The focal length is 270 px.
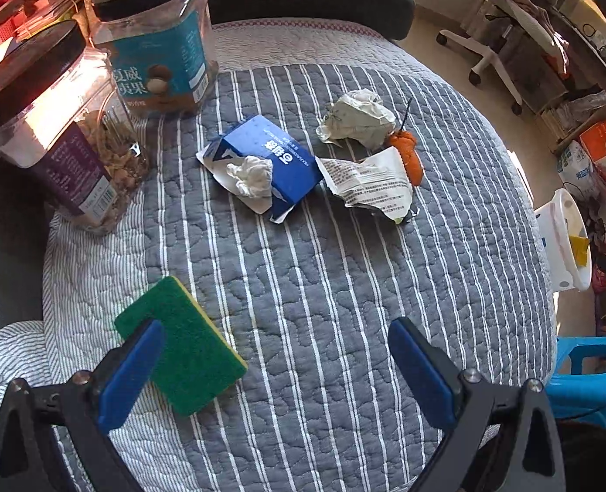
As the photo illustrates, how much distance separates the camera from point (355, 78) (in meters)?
0.29

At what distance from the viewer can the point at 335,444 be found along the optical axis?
179mm

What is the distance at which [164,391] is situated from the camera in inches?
5.63

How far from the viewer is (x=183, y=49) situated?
158 millimetres

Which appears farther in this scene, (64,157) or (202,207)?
(202,207)

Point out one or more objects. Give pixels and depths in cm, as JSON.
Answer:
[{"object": "crumpled paper", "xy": [357, 119], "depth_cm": 23.2}, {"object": "green sponge", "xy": [187, 345], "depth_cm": 15.6}, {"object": "tissue wad", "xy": [252, 175], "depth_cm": 20.8}, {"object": "striped quilt", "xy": [331, 297], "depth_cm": 21.7}, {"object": "blue carton", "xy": [283, 162], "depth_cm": 21.9}, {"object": "torn wrapper", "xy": [374, 180], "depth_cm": 21.6}]

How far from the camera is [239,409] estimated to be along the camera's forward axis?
0.578 ft

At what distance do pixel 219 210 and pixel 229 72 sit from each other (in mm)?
186

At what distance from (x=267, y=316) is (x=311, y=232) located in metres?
0.08

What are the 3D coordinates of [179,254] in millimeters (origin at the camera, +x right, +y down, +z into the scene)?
(-99, 7, 201)

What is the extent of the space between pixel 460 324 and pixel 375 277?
11.0cm

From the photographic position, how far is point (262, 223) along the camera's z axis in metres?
0.22

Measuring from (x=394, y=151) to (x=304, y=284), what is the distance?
14.9cm

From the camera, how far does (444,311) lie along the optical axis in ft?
0.76

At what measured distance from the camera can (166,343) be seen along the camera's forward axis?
0.15 metres

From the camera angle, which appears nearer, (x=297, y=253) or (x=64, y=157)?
(x=64, y=157)

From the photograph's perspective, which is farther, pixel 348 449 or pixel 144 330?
pixel 348 449

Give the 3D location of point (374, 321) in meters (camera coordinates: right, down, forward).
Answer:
(0.061, 0.064, 0.216)
